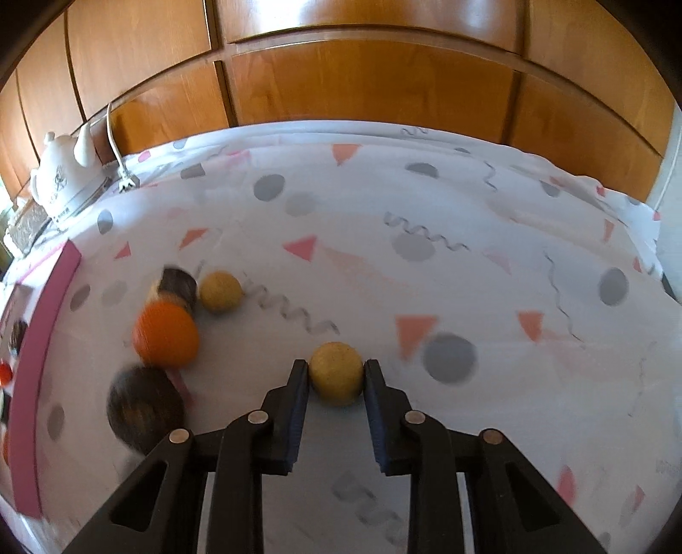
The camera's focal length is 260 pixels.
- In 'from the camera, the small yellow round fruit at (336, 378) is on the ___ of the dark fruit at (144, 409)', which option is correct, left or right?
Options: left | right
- right
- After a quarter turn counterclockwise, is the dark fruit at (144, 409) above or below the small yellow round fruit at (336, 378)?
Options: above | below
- below
